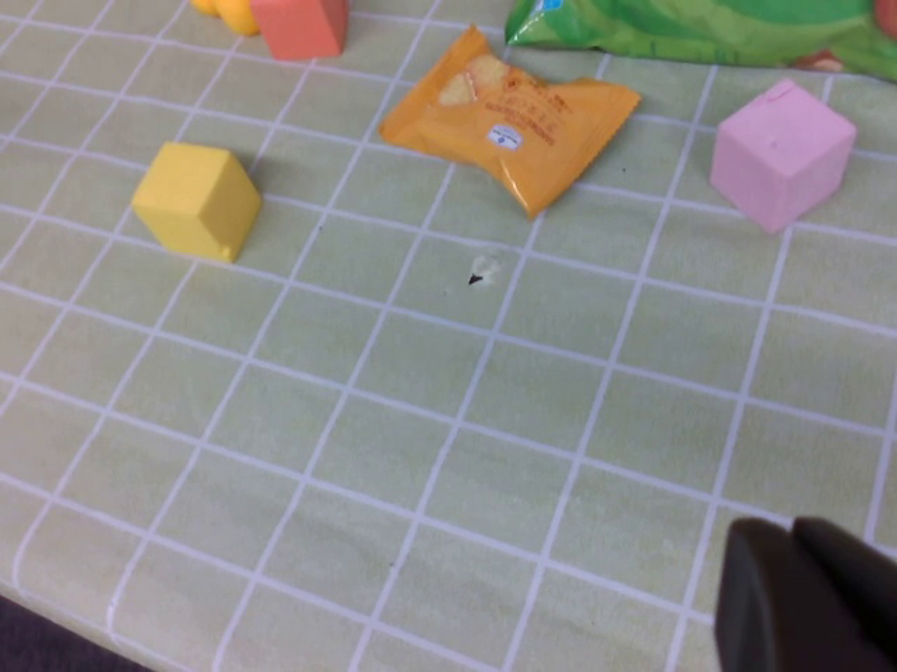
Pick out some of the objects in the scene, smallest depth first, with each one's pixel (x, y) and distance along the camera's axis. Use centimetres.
- pink cube: [782, 154]; 31.4 cm
- green plastic bag: [826, 35]; 34.2 cm
- orange snack packet: [536, 136]; 35.8 cm
- yellow cube: [198, 200]; 35.8 cm
- red block: [292, 30]; 42.4 cm

